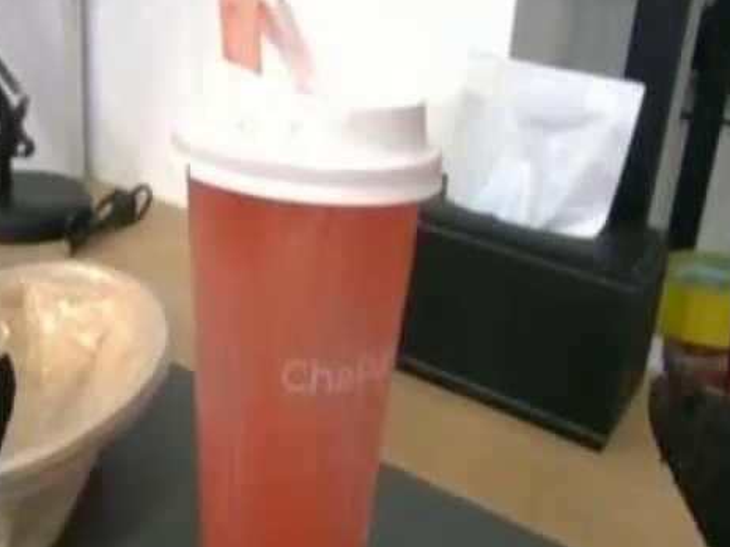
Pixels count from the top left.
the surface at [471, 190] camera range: 0.612 m
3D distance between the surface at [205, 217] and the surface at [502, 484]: 0.297 m
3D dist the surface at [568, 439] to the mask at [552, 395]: mask not found
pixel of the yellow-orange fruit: yellow-orange fruit not visible
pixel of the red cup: [298, 447]
